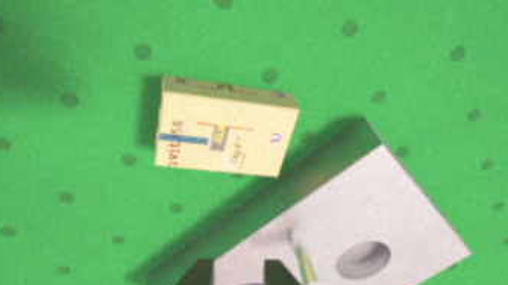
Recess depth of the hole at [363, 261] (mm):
13
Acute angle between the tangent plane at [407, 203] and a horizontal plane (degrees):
0
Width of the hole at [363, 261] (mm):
36
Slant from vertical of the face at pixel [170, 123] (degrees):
90
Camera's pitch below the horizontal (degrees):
55
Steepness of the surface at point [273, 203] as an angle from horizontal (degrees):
90
